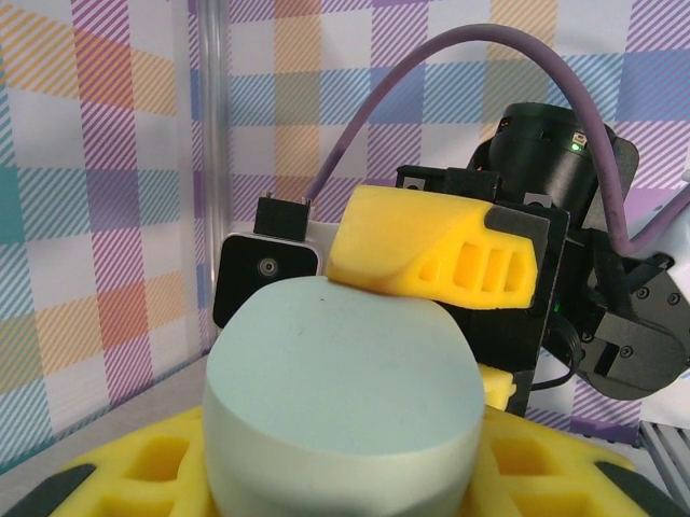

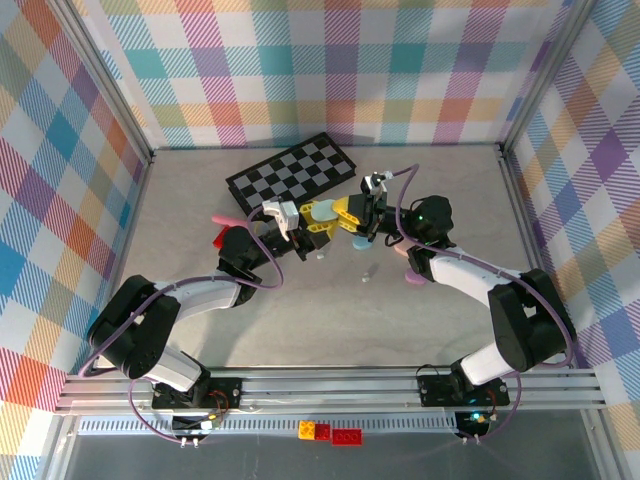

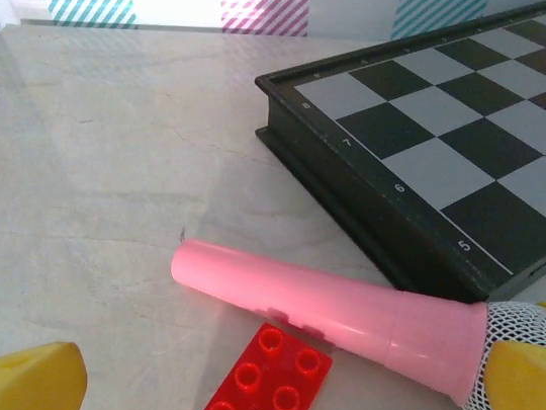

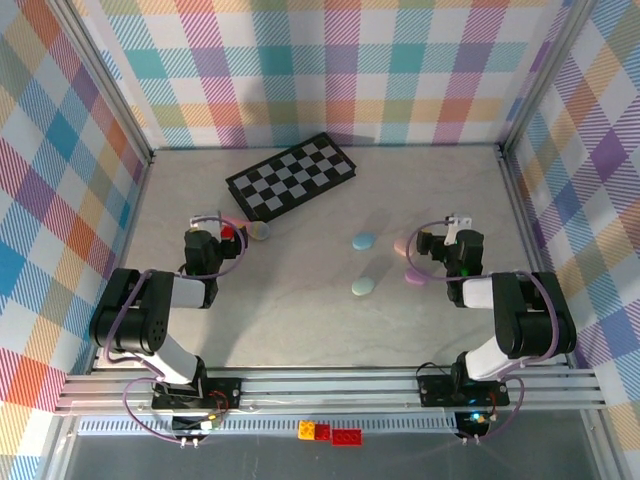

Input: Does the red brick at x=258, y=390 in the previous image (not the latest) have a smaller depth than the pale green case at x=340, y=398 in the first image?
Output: no
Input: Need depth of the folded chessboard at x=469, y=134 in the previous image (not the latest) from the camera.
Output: 21.8 cm
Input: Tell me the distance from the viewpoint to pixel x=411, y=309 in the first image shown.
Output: 7.8 cm
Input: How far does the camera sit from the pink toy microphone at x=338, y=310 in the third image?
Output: 15.5 cm
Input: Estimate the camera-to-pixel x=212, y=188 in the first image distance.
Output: 79.2 cm
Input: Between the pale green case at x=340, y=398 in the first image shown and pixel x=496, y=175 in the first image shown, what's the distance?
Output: 11.5 cm
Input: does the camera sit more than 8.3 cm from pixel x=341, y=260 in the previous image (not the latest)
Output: yes
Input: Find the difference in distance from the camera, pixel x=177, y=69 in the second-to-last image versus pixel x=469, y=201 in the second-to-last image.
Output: 16.2 cm
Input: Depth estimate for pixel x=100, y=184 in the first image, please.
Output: 59.4 cm
